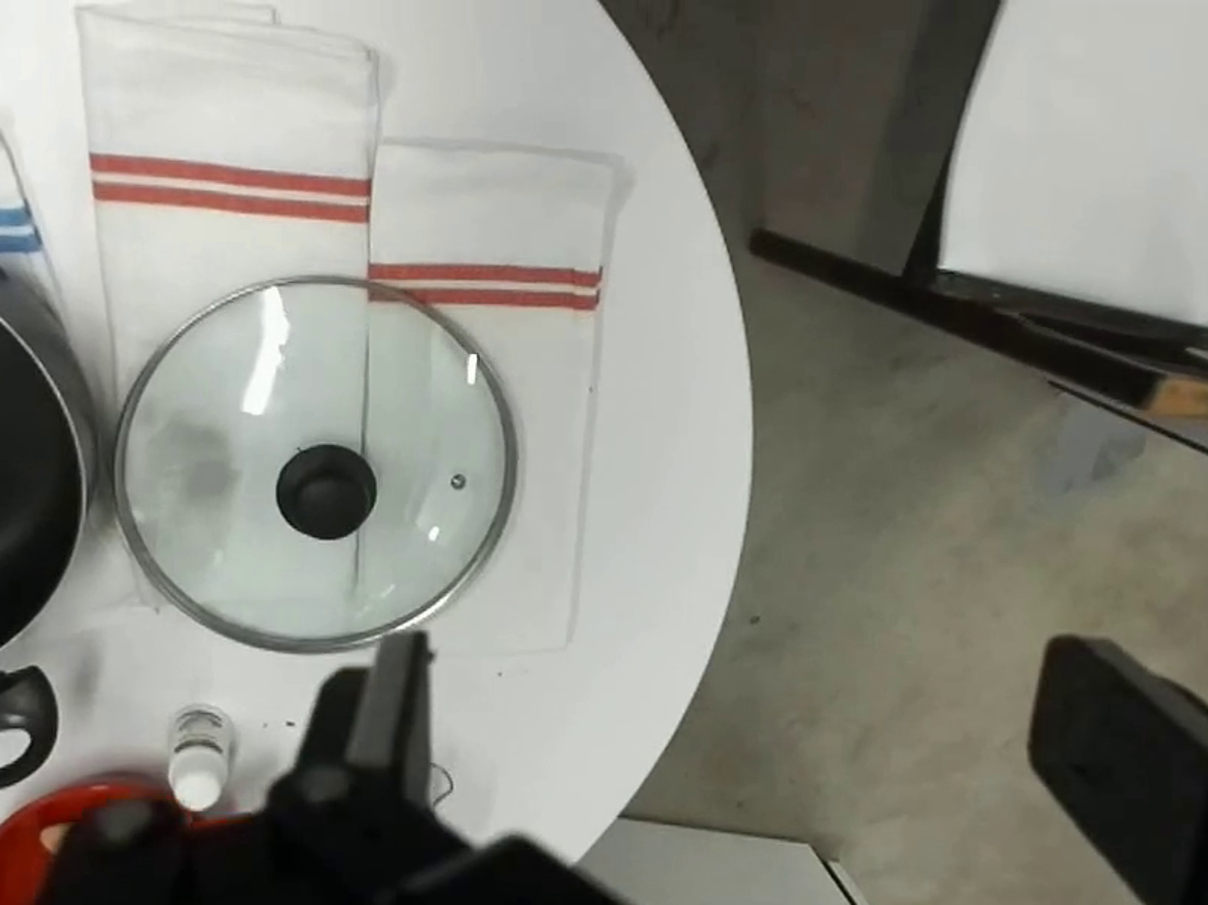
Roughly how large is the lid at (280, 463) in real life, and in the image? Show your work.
True size ≈ 24.2 cm
Edges: (117, 463), (515, 463)
Size in pixels = 515 - 117 = 398 px
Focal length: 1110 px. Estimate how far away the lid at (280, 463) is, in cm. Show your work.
Distance from the camera = focal length * true size / size in pixels = 1110 * 24.2 / 398 = 67.5 cm
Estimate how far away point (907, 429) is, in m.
1.525
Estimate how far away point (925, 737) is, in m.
1.745
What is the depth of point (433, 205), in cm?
63.9
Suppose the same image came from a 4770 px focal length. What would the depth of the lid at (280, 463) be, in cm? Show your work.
Distance from the camera = focal length * true size / size in pixels = 4770 * 24.2 / 398 = 290.0 cm
